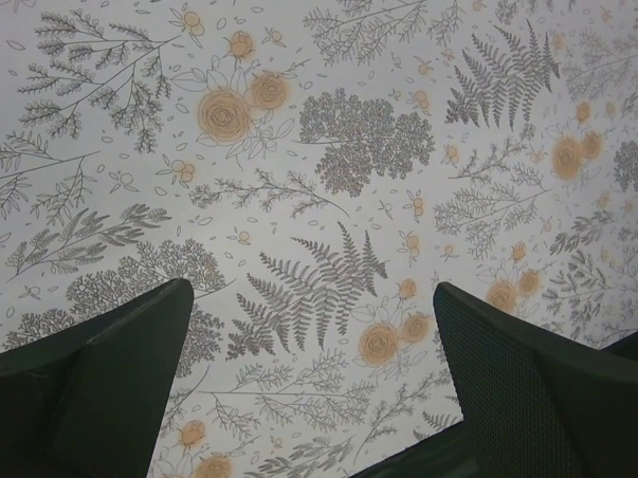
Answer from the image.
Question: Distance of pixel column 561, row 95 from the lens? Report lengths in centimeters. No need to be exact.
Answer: 44 cm

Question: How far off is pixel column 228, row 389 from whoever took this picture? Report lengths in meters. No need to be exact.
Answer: 0.33 m

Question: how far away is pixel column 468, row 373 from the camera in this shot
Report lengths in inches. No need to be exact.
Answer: 5 in

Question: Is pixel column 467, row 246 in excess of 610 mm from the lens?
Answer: no

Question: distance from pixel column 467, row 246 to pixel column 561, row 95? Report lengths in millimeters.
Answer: 197 mm

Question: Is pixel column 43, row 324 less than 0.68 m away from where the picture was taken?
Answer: yes

